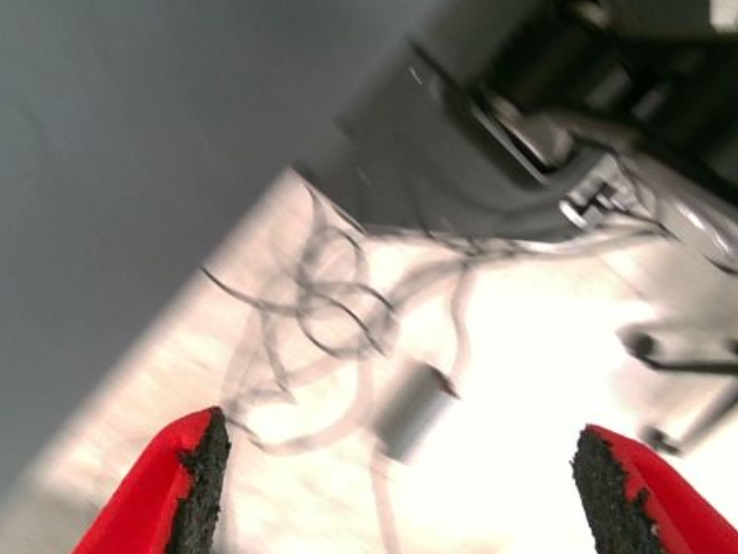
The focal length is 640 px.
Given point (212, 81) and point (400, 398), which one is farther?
point (400, 398)

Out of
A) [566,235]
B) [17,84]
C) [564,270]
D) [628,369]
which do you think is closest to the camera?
[17,84]

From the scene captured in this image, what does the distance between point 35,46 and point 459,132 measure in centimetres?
73.2

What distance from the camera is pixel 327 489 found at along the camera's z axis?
163.7 centimetres

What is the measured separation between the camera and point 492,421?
5.413 ft

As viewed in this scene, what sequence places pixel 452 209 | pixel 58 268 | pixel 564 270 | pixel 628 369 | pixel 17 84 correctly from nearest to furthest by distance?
1. pixel 17 84
2. pixel 58 268
3. pixel 452 209
4. pixel 564 270
5. pixel 628 369

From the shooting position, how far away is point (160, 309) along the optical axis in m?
0.199

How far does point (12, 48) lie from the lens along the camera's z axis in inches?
6.02

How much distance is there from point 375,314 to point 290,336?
0.186 meters

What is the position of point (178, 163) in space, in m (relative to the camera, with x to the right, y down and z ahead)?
(-0.054, -0.032, 0.178)

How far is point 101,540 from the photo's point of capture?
0.066 metres

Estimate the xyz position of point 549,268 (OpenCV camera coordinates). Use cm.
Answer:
(39.2, -1.7, 140.9)

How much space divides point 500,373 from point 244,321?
65.6cm

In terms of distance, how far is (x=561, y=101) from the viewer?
2.446 feet

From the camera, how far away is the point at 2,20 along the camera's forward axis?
5.88 inches

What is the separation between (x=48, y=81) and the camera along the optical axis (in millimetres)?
159

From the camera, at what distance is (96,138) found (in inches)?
6.63

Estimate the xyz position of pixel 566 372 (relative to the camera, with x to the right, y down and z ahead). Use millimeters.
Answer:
(493, 240, 1617)

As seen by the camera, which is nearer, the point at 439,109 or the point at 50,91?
the point at 50,91

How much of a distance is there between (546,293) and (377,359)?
406 mm

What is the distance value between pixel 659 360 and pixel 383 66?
164.9 cm

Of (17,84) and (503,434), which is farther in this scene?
(503,434)

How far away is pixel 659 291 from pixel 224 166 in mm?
1493
